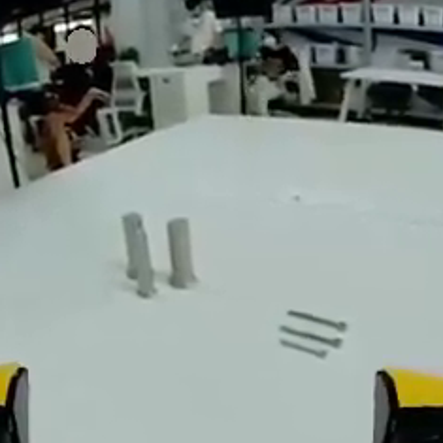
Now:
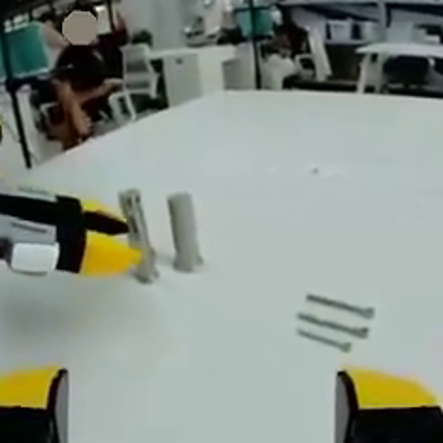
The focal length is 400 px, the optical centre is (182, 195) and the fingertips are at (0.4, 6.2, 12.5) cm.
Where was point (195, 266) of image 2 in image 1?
[189, 283]
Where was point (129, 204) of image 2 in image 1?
[131, 227]
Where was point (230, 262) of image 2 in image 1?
[222, 280]
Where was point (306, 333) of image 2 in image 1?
[288, 343]
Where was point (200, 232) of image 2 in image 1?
[195, 253]
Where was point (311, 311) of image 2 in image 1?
[292, 325]
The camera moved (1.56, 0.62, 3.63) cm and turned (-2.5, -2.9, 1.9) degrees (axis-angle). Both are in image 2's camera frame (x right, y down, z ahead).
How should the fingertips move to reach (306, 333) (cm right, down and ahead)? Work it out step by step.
Same point in image 1: (288, 343)
Lens distortion: too large to triangulate
Depth by eye: about 24.3 cm
Right of the camera: about 8.1 cm
Down from the camera: about 9.1 cm
Offset = (right, down, depth) - fingertips = (8.1, 9.1, 24.3) - (0.4, 6.2, 12.5) = (7.7, 2.9, 11.8) cm
Between the fingers? no
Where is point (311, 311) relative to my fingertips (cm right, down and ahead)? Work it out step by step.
Same point in image 1: (292, 325)
Lens distortion: too large to triangulate
Depth by eye: about 26.2 cm
Right of the camera: about 9.1 cm
Down from the camera: about 8.2 cm
Offset = (right, down, depth) - fingertips = (9.1, 8.2, 26.2) - (0.4, 6.2, 12.5) = (8.7, 2.0, 13.7) cm
Between the fingers? no
